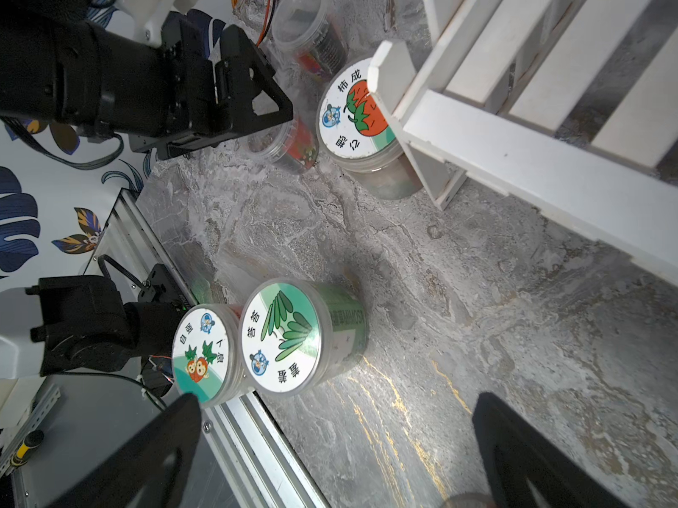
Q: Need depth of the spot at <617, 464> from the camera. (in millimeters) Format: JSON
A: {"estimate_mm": 185}
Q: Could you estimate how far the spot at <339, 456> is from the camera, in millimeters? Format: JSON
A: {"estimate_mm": 271}
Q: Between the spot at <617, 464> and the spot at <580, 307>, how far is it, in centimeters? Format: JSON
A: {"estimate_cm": 9.3}
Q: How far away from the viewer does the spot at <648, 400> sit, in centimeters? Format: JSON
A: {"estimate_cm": 18.3}
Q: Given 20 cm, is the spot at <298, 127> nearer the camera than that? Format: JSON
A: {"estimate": false}
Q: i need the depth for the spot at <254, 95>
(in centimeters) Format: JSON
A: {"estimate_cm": 23.2}
